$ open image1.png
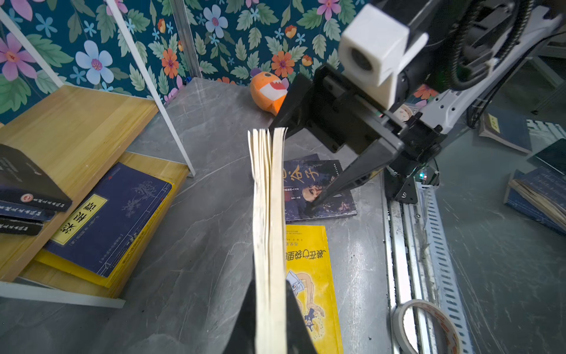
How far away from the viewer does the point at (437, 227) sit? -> Roughly 452 millimetres from the viewpoint.
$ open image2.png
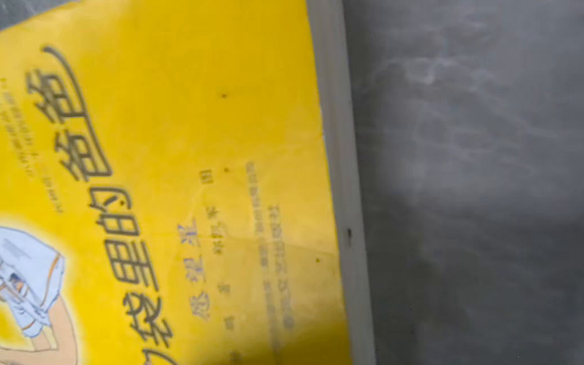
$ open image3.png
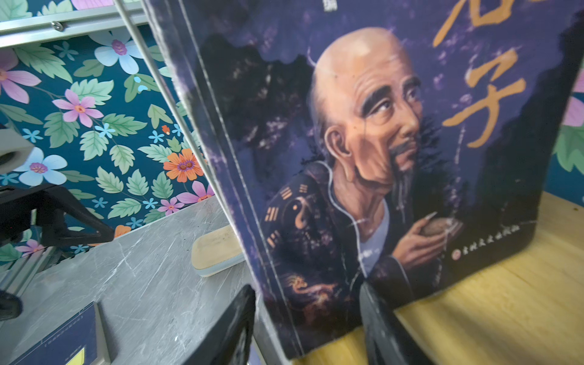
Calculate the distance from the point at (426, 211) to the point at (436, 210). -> Looks like 6 millimetres.
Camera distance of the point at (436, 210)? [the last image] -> Its depth is about 105 millimetres.
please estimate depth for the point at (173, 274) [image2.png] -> Somewhere near 92 millimetres.
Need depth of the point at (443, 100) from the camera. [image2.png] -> Maybe 92 millimetres.
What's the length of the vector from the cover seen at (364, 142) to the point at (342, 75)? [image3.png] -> My estimate is 26 millimetres.
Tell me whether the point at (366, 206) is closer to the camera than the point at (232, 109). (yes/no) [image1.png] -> yes
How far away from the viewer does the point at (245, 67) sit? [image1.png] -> Approximately 782 millimetres.
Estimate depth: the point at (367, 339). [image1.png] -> Estimated at 338 millimetres.
